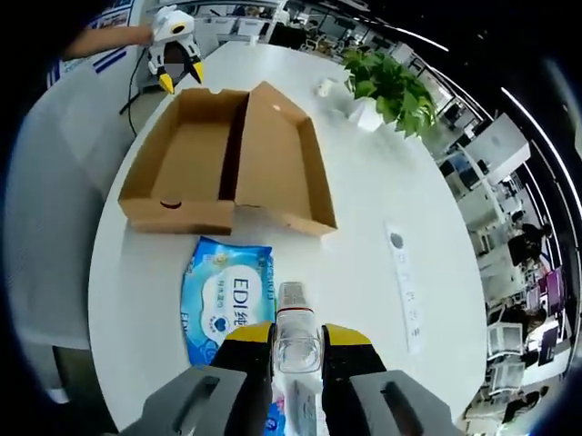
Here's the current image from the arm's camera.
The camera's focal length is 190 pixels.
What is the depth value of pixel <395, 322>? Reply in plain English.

Looking through the camera, pixel <395, 322> is about 31.1 cm away.

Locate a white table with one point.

<364, 246>

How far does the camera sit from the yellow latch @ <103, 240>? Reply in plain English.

I can't find the yellow latch in this picture.

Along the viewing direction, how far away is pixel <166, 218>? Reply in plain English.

From the viewpoint of this photo, pixel <166, 218> is 19.9 cm away.

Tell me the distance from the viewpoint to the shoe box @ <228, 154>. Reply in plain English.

The range from the camera to the shoe box @ <228, 154> is 33.0 cm.

